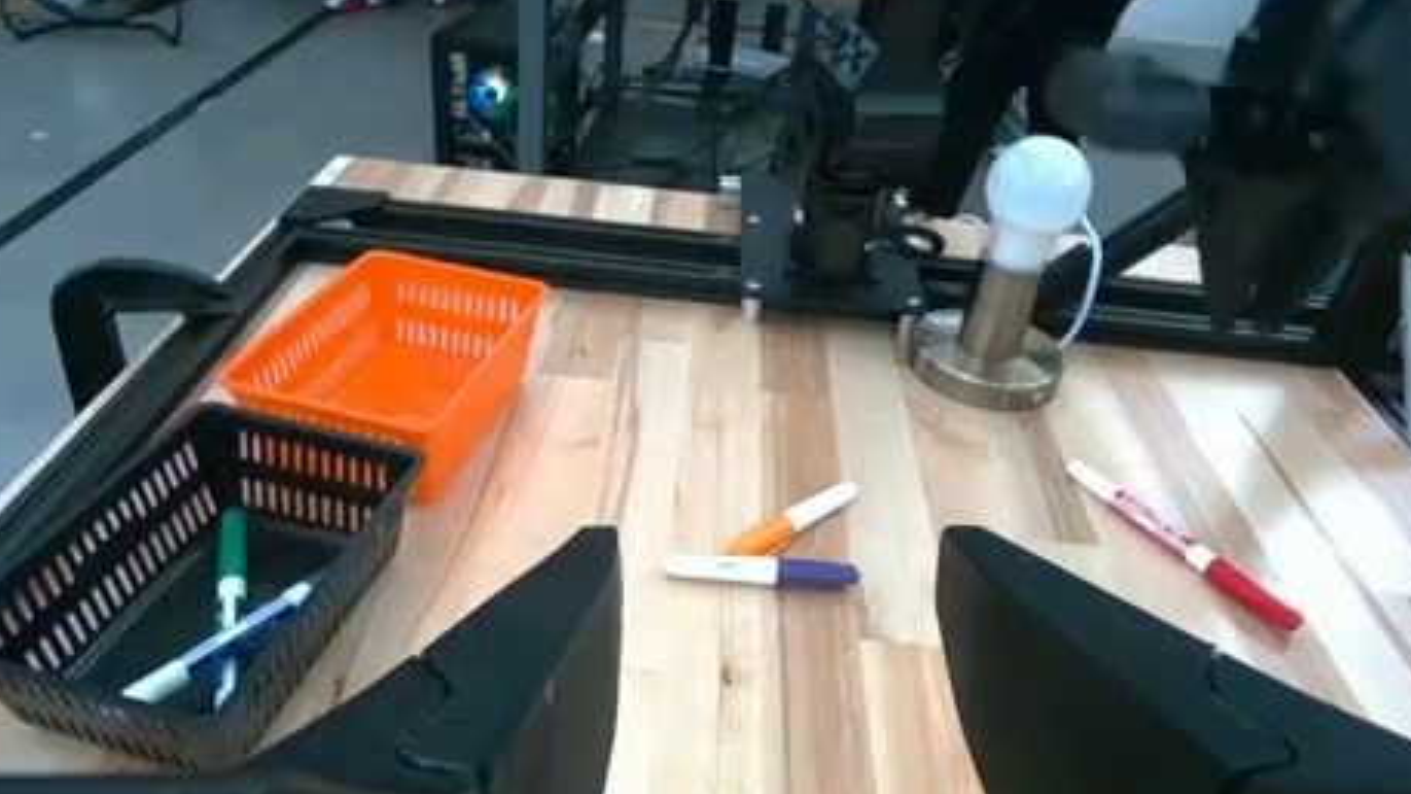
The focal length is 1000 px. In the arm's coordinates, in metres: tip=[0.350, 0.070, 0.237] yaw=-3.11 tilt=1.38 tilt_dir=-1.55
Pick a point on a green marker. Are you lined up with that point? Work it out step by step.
Green marker: at (236, 517)
Spot straight below the gripper: below the picture
Error right in the picture ≈ -0.214 m
Error up in the picture ≈ 0.279 m
Picture right, in the arm's axes = (cos(yaw), sin(yaw)) = (cos(-3.11), sin(-3.11)) = (-1.000, -0.032)
Picture up, in the arm's axes = (-sin(yaw), cos(yaw)) = (0.032, -1.000)
Move = error right × picture right + error up × picture up = -0.214 × (-1.000, -0.032) + 0.279 × (0.032, -1.000) = (0.223, -0.272) m
Target = tip + move = (0.350, 0.070) + (0.223, -0.272) = (0.573, -0.202) m
Distance to move = √(0.223² + (-0.272)²) = 0.352 m
Lined up (within 0.02 m)? 0.352 ≥ 0.02, so no
